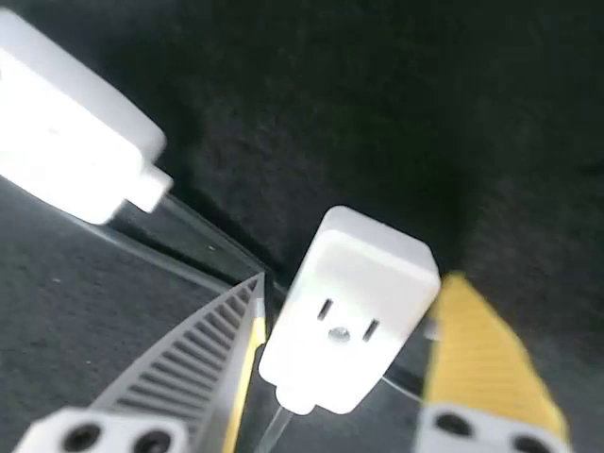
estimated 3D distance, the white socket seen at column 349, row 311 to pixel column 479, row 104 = 0.058 m
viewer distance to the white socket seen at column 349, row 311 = 0.103 m
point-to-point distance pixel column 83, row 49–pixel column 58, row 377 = 0.129 m
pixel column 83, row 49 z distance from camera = 0.115 m
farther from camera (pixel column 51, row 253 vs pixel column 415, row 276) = pixel column 51, row 253
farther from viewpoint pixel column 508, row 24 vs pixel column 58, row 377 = pixel column 58, row 377
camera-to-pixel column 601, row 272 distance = 0.113 m
